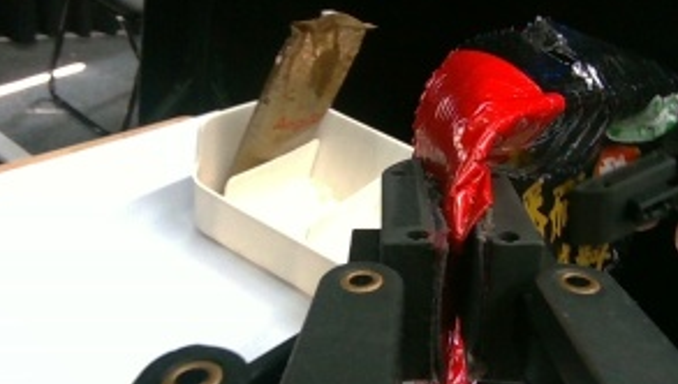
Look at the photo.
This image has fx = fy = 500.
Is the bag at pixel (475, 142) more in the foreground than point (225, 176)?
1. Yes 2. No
1
